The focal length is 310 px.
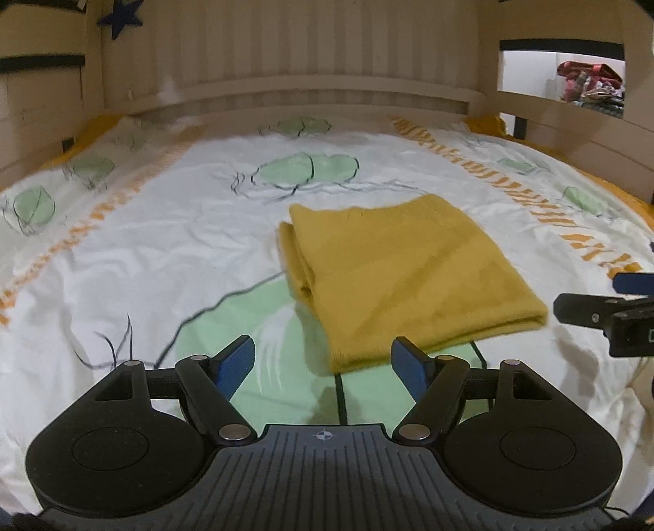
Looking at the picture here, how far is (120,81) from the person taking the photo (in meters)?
0.991

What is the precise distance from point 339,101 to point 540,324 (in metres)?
1.333

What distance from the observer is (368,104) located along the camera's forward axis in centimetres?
125.6

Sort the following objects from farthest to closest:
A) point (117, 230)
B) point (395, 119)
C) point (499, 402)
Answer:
1. point (395, 119)
2. point (117, 230)
3. point (499, 402)

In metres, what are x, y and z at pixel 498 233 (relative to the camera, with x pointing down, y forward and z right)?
(-0.057, 0.372, 0.244)

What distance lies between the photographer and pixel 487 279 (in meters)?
0.242

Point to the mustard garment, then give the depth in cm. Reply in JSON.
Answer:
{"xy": [404, 277], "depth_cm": 24.6}

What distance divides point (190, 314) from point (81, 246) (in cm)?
30.0

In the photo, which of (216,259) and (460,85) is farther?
(460,85)

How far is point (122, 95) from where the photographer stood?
103.3cm

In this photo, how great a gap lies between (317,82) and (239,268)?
1.193 metres

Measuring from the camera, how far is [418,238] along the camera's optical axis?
0.294 metres

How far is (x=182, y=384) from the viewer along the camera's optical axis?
3.12 inches

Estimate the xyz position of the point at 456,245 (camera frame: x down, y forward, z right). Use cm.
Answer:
(-2.8, 27.9, 13.0)

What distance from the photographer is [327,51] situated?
1.107 m

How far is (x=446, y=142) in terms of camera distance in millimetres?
905

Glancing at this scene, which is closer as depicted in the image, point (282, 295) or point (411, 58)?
point (282, 295)

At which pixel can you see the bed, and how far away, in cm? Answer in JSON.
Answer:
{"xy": [172, 253], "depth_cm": 33.9}

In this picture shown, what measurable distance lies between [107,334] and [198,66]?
135.5 centimetres
